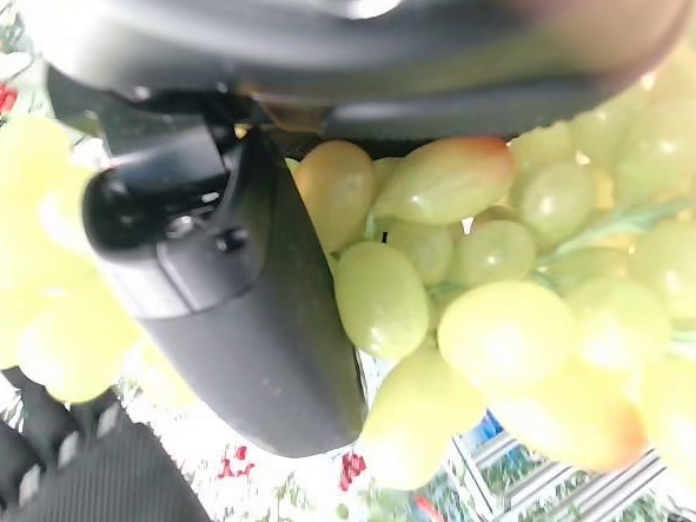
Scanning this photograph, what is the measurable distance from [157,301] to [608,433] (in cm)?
10.8

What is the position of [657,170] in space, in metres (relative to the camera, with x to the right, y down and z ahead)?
(0.078, -0.023, 0.091)

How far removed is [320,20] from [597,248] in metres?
0.092

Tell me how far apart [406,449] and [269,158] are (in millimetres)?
76

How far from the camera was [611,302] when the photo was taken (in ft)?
0.290

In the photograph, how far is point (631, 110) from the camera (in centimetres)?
9.4

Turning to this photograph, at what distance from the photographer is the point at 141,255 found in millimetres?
53

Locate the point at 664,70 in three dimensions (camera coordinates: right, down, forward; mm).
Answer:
(88, -53, 99)

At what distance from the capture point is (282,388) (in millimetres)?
77

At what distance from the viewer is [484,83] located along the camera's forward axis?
52 mm

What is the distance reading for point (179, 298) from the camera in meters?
0.057

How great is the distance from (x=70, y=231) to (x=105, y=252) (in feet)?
0.126

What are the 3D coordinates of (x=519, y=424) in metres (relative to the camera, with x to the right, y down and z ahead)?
(0.046, 0.044, 0.093)

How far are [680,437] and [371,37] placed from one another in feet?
0.350

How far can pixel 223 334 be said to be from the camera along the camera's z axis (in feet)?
0.208

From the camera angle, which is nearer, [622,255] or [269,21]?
[269,21]

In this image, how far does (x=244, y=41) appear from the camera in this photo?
0.148 ft

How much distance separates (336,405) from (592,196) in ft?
0.293

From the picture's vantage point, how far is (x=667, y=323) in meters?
0.087

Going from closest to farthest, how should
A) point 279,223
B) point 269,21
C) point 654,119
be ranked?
point 269,21
point 279,223
point 654,119

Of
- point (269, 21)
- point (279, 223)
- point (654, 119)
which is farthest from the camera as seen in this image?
point (654, 119)

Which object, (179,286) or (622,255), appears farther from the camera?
(622,255)

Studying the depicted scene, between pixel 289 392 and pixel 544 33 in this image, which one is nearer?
pixel 544 33
